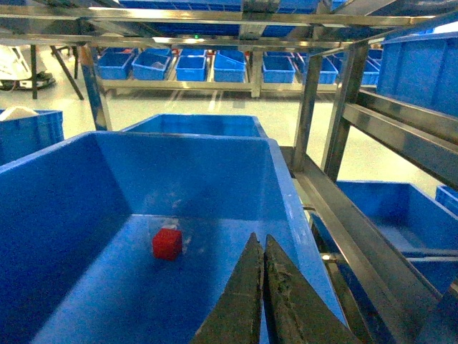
[request] Would the red block seen at (167,239) be too wide to fit between fingers spread 6.1 cm apart?
A) Yes
B) No
[reply] B
[request] Going by the photo, to move the red block seen at (167,239) to where the large blue crate seen at (76,268) is, would you go right or left?
A) left
B) right
[reply] A
